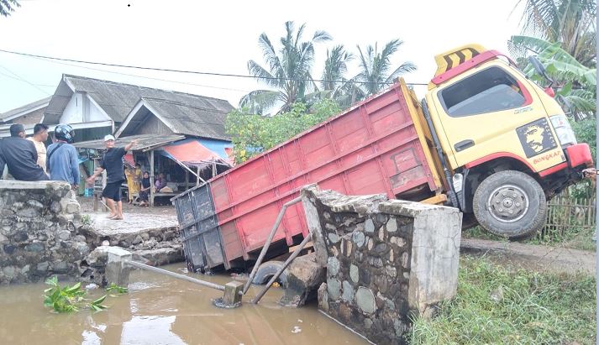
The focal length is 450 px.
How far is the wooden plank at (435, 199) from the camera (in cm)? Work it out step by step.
Edge pixels: (421, 202), (447, 197)
Real size: about 37.2 cm
Apparent size = sqrt((447 - 421)^2 + (202 - 197)^2) = 26 px
Distance = focal length * real size / apparent size = 450 * 37.2 / 26 = 643.8 cm
